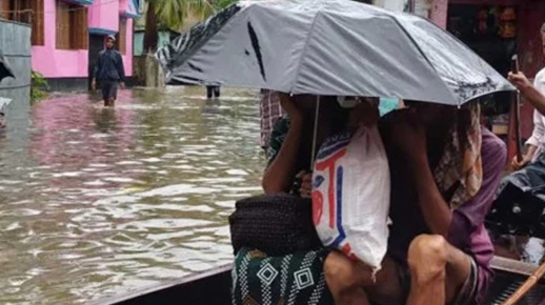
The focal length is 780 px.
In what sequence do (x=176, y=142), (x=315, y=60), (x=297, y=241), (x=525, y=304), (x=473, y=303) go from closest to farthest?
(x=315, y=60), (x=297, y=241), (x=473, y=303), (x=525, y=304), (x=176, y=142)

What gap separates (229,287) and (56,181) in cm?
497

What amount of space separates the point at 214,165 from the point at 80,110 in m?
8.52

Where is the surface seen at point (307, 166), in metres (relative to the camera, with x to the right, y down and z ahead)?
(0.15, 0.06, 3.28)

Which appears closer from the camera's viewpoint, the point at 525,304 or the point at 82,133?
the point at 525,304

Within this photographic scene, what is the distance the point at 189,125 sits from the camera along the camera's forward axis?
1507cm

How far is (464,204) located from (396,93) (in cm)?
101

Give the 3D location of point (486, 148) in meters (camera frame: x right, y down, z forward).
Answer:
(0.89, -0.02, 3.26)

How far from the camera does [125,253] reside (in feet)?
18.8

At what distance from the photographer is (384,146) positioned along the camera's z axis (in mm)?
3027

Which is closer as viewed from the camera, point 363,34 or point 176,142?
point 363,34

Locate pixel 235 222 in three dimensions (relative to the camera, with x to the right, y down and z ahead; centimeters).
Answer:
(-15, 28, 311)

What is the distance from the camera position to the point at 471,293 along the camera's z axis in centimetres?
340

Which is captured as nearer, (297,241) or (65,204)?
(297,241)

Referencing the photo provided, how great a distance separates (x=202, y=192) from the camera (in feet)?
26.5

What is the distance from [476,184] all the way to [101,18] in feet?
86.3

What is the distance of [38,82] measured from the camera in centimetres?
2113

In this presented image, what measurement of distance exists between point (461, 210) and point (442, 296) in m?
0.42

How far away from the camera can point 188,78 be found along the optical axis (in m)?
2.62

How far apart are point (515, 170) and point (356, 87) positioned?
3376mm

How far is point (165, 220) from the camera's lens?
681cm

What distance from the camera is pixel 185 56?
2760 millimetres

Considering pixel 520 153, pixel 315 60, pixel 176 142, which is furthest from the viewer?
pixel 176 142
